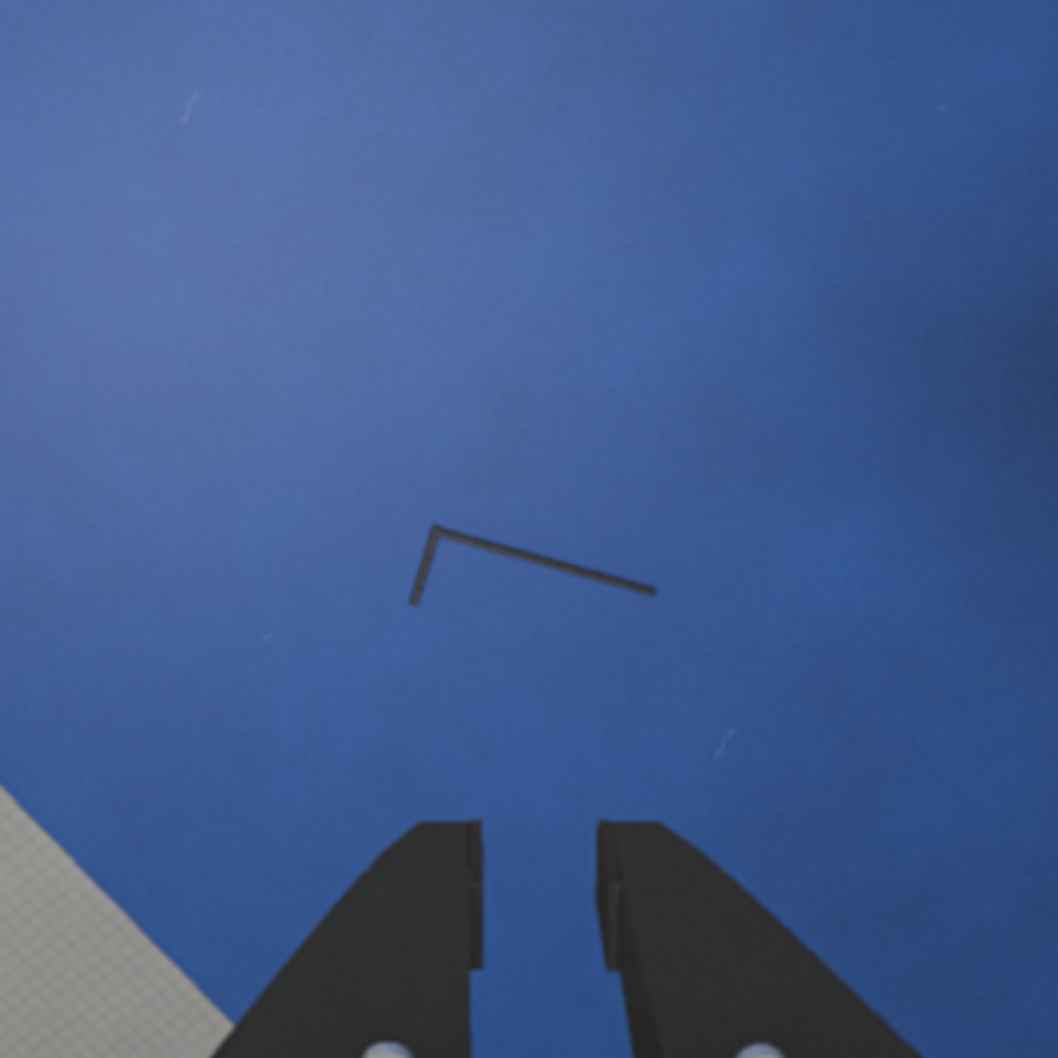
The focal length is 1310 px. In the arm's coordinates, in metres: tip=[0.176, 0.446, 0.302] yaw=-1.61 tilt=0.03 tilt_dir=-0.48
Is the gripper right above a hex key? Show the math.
Hex key: at (515, 553)
Where the gripper would land: (487, 434)
Gap right in the picture ≈ 0.009 m
Gap up in the picture ≈ -0.037 m
Picture right, in the arm's axes = (cos(yaw), sin(yaw)) = (cos(-1.61), sin(-1.61)) = (-0.039, -0.999)
Picture up, in the arm's axes = (-sin(yaw), cos(yaw)) = (0.999, -0.039)
Move = gap right × picture right + gap up × picture up = 0.009 × (-0.039, -0.999) + (-0.037) × (0.999, -0.039) = (-0.037, -0.008) m
Goal = tip + move = (0.176, 0.446) + (-0.037, -0.008) = (0.139, 0.438) m
Length of the move = √((-0.037)² + (-0.008)²) = 0.038 m
Lined up (within 0.02 m)? 0.038 ≥ 0.02, so no
